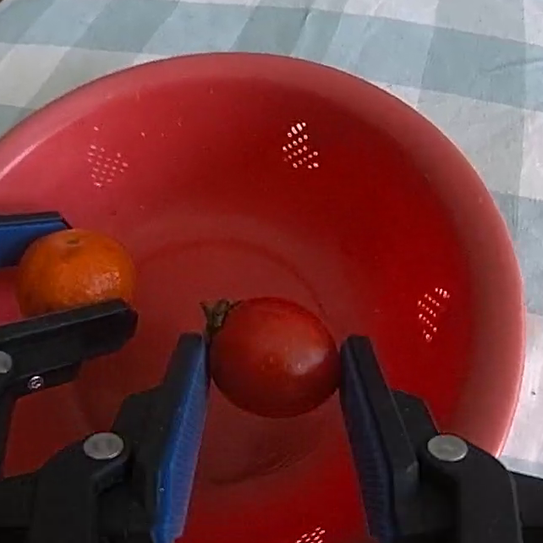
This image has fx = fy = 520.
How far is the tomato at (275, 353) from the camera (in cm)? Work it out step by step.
Real size ≈ 2.8 cm
Endpoints: (275, 297), (275, 419)
Size in the image = 419 − 297 = 122 px
Depth = focal length × real size / size in the image = 520 × 2.8 / 122 = 11.9 cm
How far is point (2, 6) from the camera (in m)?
0.355
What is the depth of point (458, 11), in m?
0.271
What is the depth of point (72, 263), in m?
0.148
